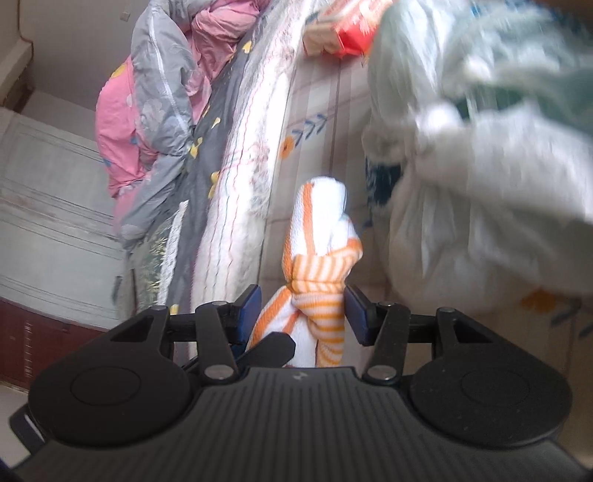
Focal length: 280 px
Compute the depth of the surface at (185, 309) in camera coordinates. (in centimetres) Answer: approx. 34.7 centimetres
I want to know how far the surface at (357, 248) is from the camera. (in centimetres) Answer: approx. 16.9 centimetres
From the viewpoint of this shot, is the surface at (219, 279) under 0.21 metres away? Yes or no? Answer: no
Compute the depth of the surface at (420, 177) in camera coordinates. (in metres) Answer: approx. 0.128 metres
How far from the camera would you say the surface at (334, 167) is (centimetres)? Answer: approx. 30.4 centimetres
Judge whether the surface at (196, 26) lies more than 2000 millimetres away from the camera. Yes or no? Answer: no
